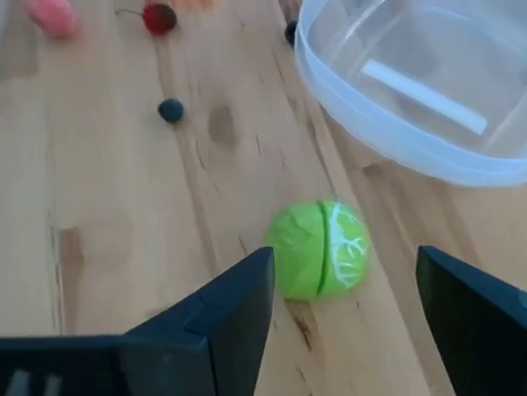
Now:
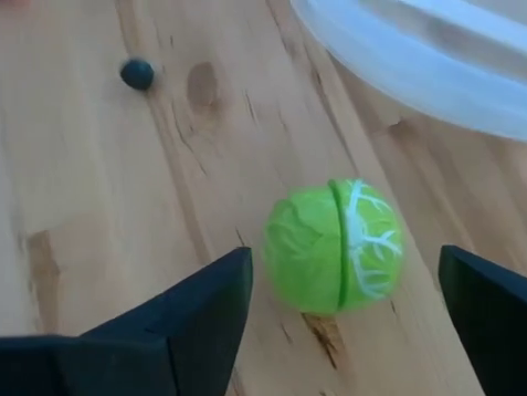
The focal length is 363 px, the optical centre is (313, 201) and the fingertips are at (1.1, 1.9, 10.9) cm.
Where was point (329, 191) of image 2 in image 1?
[318, 207]
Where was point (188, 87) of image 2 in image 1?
[209, 124]
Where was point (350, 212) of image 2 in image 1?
[332, 221]
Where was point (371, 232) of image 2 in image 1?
[346, 237]
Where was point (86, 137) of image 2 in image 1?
[121, 155]
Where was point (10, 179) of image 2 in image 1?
[50, 183]
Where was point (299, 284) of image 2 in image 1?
[291, 272]
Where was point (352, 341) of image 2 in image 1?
[323, 320]
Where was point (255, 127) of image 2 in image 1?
[260, 158]
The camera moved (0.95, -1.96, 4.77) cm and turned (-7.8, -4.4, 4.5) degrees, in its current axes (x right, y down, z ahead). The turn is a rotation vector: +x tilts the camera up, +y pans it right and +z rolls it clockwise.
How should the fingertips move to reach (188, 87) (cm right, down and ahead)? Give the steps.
Same point in image 1: (209, 124)
Lens distortion: small
Corrected for the turn = (209, 124) rotated by (7.8, 4.4, -4.5) degrees = (228, 80)
Shift in x = 228 - 188 = 40 px
Pixels from centre = 228 - 313 = -85 px
Depth = (focal length * move right - pixels from centre * move ahead) / shift = (363 * 0.95 - (-85) * 4.77) / 40 = (344.85 - (-405.45)) / 40 = 750.3 / 40 = 18.8 cm
Right of the camera = (x - centre x) * depth / focal length = (188 - 313) * 18.8 / 363 = -6.5 cm
Down from the camera = (y - centre y) * depth / focal length = (87 - 201) * 18.8 / 363 = -5.9 cm
Offset = (right, down, depth) - fingertips = (-6.5, -5.9, 18.8) - (1.1, 1.9, 10.9) = (-7.6, -7.8, 7.9) cm
Between the fingers? no
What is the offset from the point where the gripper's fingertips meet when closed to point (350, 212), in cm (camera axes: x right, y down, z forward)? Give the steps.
Same point in image 1: (332, 221)
Lens distortion: small
Corrected for the turn = (332, 221) rotated by (7.8, 4.4, -4.5) degrees = (360, 169)
Shift in y = 169 - 212 = -43 px
Pixels from centre = 169 - 201 = -32 px
Depth = (focal length * move down - pixels from centre * move ahead) / shift = (363 * (-1.96) - (-32) * 4.77) / (-43) = (-711.48 - (-152.64)) / (-43) = -558.84 / (-43) = 13.0 cm
Right of the camera = (x - centre x) * depth / focal length = (350 - 313) * 13.0 / 363 = 1.3 cm
Down from the camera = (y - centre y) * depth / focal length = (212 - 201) * 13.0 / 363 = 0.4 cm
Offset = (right, down, depth) - fingertips = (1.3, 0.4, 13.0) - (1.1, 1.9, 10.9) = (0.2, -1.5, 2.1) cm
Between the fingers? no
